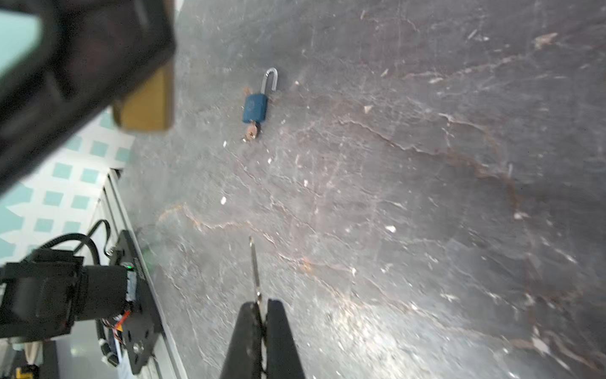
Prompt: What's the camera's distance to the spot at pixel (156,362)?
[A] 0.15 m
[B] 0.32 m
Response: B

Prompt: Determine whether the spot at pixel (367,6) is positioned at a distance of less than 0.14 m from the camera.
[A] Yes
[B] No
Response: B

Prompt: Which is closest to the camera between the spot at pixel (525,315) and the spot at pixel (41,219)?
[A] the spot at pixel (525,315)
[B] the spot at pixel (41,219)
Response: A

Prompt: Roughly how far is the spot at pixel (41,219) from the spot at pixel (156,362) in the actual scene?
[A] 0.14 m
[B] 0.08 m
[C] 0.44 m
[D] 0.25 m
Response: C

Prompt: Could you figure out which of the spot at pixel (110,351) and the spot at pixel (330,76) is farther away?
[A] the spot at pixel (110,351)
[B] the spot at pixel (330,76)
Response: A

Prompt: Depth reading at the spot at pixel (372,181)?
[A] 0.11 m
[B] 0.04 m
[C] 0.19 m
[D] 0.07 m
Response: C

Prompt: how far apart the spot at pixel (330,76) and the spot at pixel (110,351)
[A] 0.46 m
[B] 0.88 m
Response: A

